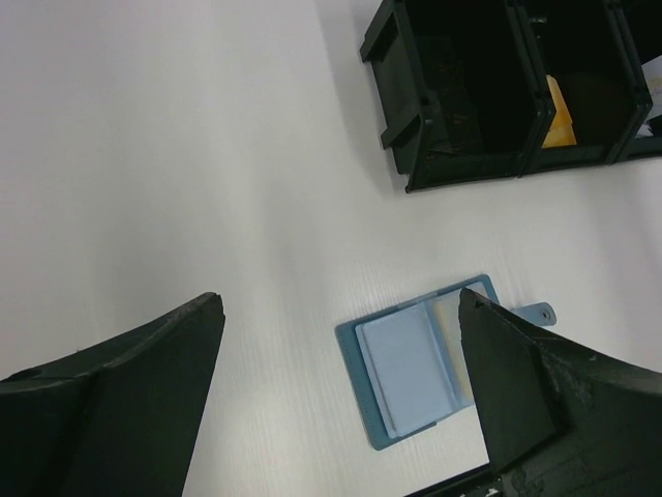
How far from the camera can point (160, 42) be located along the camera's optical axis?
0.337m

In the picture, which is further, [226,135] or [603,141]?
[603,141]

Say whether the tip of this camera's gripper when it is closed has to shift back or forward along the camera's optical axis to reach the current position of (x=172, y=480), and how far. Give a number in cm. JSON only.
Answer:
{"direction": "back", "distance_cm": 4.4}

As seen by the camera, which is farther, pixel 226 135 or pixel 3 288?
pixel 226 135

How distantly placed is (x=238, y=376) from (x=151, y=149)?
0.190 m

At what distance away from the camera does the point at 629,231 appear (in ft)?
1.457

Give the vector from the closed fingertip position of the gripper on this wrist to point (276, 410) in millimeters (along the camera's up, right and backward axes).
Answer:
(-104, -47, -159)

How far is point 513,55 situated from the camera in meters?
0.351

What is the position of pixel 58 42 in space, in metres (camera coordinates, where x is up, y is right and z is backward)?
(0.162, -0.219, -0.315)

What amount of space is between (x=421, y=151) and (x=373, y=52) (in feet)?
0.396

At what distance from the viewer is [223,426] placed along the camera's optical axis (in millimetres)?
296

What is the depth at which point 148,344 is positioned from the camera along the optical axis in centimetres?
9.4

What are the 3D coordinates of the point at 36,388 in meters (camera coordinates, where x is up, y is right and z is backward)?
(-0.021, -0.045, -0.060)

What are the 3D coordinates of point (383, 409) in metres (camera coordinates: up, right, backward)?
(-0.129, 0.038, -0.324)

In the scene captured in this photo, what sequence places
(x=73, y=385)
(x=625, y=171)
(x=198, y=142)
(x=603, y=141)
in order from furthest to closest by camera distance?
1. (x=625, y=171)
2. (x=603, y=141)
3. (x=198, y=142)
4. (x=73, y=385)

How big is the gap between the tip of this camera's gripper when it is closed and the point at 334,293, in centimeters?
19.0

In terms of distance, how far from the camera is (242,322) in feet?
1.029

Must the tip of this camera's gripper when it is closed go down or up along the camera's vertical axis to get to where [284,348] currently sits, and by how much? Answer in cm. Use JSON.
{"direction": "down", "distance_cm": 5.9}

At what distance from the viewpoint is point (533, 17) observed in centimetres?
42.1

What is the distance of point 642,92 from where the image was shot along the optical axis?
1.239ft

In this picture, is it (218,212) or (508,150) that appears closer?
(218,212)

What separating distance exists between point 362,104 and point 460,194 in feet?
0.419

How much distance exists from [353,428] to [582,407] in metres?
0.277

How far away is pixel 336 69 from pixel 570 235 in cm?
29.2

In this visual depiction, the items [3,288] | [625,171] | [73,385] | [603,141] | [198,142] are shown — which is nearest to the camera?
[73,385]

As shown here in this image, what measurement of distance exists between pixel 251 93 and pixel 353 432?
296 mm

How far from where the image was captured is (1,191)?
28.5 centimetres
